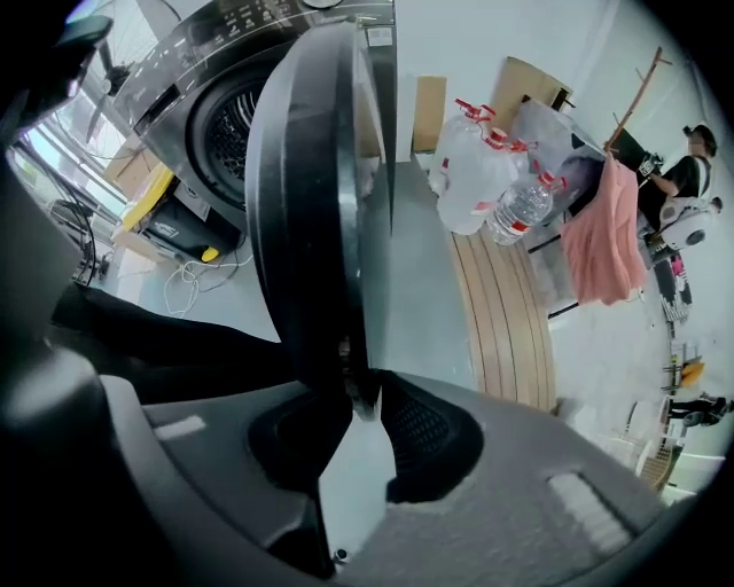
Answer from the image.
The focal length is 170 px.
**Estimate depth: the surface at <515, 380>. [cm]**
63.3 centimetres

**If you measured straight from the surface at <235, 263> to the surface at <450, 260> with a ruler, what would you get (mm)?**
1087 millimetres

